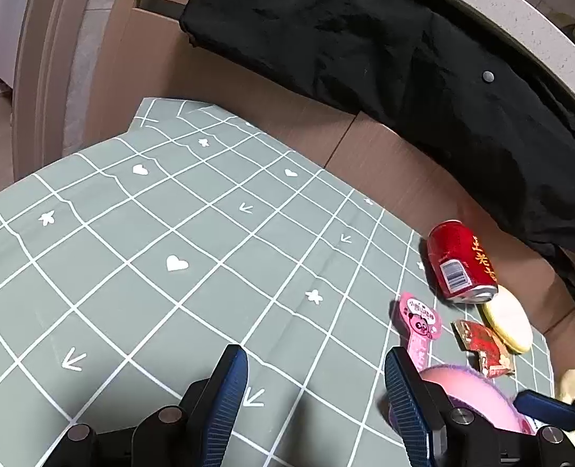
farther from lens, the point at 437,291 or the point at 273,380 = point at 437,291
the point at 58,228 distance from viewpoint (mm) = 187
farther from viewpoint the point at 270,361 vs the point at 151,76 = point at 151,76
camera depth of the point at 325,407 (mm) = 178
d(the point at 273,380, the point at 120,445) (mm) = 127
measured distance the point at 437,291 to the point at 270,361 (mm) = 230
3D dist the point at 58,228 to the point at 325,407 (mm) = 217
